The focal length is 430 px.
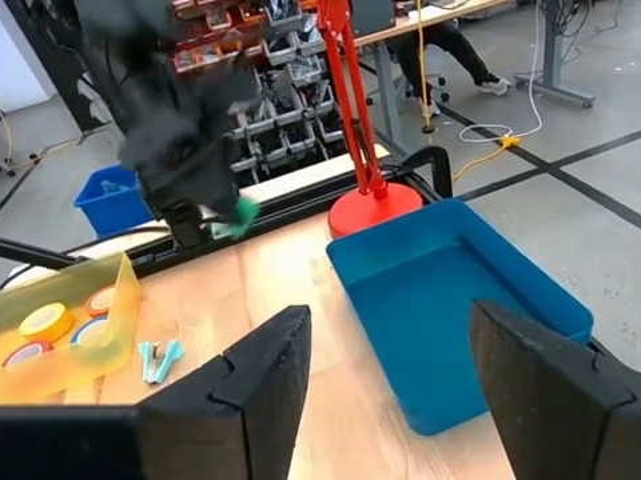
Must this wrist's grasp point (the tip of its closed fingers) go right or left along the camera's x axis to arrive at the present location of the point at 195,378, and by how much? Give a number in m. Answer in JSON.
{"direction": "left", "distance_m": 0.036}

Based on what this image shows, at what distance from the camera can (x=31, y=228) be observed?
10.321 ft

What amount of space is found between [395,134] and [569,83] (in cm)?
140.6

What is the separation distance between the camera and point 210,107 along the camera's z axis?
39.0 centimetres

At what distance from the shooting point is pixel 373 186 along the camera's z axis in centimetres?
64.0

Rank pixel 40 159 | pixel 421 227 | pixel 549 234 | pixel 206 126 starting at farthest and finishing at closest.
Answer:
pixel 40 159 > pixel 549 234 > pixel 421 227 > pixel 206 126

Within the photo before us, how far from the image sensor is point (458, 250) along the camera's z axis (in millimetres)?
570

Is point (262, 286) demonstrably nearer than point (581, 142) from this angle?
Yes

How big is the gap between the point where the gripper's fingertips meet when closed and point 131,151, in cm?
27.7

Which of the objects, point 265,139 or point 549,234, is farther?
point 265,139

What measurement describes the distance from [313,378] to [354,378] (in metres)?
0.046

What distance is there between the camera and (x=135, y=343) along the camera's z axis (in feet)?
1.931

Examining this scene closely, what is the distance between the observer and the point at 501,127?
8.918ft

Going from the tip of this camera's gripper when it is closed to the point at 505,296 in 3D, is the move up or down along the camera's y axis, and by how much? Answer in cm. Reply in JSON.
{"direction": "down", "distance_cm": 4.6}

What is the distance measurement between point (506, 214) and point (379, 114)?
1.542m

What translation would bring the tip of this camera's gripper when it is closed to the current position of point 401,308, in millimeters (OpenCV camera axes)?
(80, 64, 407)

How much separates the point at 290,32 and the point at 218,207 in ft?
6.955

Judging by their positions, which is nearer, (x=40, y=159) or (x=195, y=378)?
(x=195, y=378)

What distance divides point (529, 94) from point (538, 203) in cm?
147.3

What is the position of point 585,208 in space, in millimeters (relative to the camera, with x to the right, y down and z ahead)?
(1183, -140, 1855)

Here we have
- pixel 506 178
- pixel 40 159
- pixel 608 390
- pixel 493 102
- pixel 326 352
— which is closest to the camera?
pixel 608 390

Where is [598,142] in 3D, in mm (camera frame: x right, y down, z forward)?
(1526, -538, 2270)

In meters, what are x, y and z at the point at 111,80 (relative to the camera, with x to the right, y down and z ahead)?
(-0.179, -0.137, 0.382)

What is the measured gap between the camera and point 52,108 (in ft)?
17.847

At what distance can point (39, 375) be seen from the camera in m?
0.525

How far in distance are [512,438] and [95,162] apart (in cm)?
453.6

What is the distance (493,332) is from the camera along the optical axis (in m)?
0.088
